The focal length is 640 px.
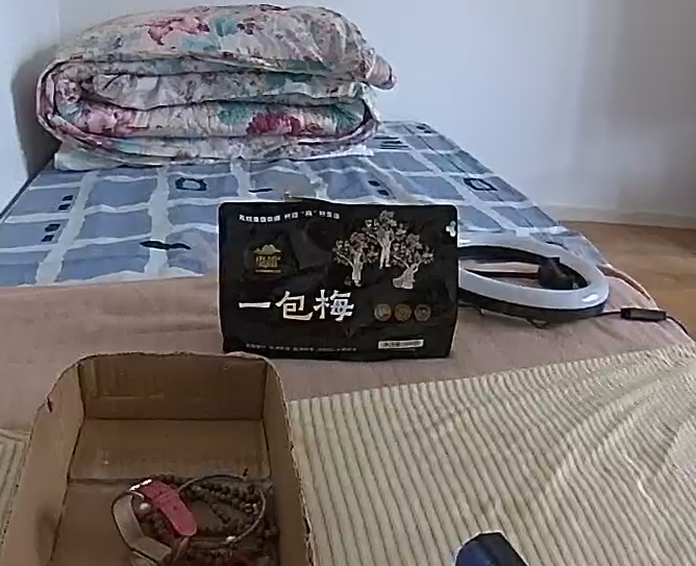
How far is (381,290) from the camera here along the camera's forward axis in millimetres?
629

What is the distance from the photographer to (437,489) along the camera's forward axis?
47.6 centimetres

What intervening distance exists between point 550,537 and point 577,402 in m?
0.186

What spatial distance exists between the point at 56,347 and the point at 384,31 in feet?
4.775

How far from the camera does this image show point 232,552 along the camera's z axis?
1.275 ft

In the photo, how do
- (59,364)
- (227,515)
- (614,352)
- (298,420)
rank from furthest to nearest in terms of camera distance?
(614,352), (59,364), (298,420), (227,515)

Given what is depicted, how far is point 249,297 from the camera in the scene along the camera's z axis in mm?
609

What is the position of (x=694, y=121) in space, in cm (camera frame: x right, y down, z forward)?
(130.1, -61.1, 207.7)

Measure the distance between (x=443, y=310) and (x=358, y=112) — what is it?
0.832 metres

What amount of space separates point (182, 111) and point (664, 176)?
5.743 ft

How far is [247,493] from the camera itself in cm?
43.3

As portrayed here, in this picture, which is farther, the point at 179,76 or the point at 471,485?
the point at 179,76

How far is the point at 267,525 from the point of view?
0.415 meters

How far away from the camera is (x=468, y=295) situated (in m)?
0.741

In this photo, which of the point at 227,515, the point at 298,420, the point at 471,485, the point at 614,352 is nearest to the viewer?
the point at 227,515

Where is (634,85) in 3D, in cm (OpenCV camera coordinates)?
(100.2, -67.9, 198.2)

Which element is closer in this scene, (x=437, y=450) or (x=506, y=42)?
(x=437, y=450)

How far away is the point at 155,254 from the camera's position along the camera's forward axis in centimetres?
85.7

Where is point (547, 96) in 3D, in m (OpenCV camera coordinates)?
(0.657, -0.598, 1.943)

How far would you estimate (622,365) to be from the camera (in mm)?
660

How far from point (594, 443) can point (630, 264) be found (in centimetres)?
149.3

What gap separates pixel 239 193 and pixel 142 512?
30.93 inches

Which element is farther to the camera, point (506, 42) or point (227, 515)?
point (506, 42)
